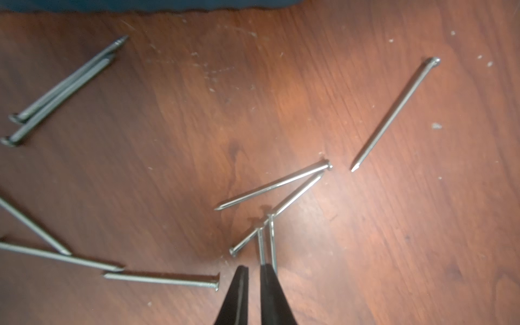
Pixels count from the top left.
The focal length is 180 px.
Operator: What would it take, sideways and vertically, for the arm to point at the nail at <432, 62>? A rough figure will do.
Robot: right: 4 in and up: 4 in
